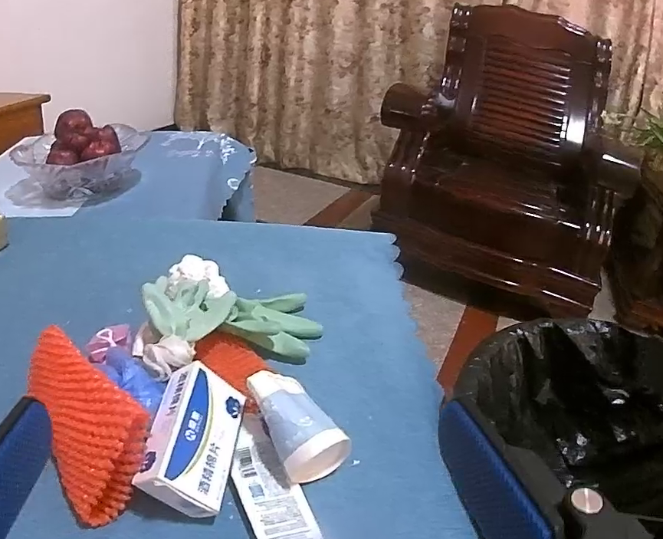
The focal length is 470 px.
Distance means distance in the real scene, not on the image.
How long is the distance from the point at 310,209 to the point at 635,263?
4.598ft

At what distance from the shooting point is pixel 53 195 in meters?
0.740

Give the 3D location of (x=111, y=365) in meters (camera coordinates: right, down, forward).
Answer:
(-0.169, 0.076, 0.333)

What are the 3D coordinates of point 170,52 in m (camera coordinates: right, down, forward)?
(-0.901, -1.288, 2.449)

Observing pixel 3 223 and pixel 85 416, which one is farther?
pixel 3 223

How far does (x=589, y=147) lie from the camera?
57.02 inches

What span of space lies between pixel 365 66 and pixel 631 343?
2.033m

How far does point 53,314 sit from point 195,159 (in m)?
0.605

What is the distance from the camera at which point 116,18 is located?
1.977 m

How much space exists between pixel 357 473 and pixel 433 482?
63 millimetres

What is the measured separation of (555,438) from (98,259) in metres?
0.645

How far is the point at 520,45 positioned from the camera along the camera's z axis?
172.1cm

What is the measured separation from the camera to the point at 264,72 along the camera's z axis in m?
2.371

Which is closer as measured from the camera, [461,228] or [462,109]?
[461,228]

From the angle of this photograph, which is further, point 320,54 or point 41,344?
point 320,54

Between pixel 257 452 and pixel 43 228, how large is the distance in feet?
1.694

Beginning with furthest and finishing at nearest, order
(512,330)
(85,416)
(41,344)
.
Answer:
(512,330), (41,344), (85,416)

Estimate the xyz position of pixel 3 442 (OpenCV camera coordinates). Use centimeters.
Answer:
(-6.7, 3.7, 7.6)

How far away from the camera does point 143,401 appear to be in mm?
316

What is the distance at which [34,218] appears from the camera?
638 mm

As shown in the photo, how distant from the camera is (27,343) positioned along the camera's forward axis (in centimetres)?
41.7

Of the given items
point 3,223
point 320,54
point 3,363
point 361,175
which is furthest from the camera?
point 361,175

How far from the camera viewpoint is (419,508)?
326 mm
